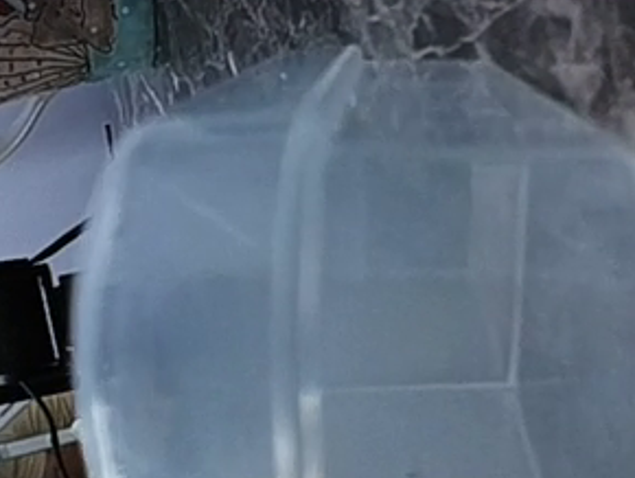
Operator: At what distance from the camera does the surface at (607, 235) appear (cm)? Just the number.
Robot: 6.3
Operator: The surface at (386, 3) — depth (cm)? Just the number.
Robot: 9.8
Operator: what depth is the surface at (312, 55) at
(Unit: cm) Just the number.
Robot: 13.0
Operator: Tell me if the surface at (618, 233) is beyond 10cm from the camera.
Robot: no
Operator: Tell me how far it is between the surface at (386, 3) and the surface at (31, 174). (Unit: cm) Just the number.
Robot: 66.5
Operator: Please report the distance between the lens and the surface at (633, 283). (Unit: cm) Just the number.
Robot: 6.2
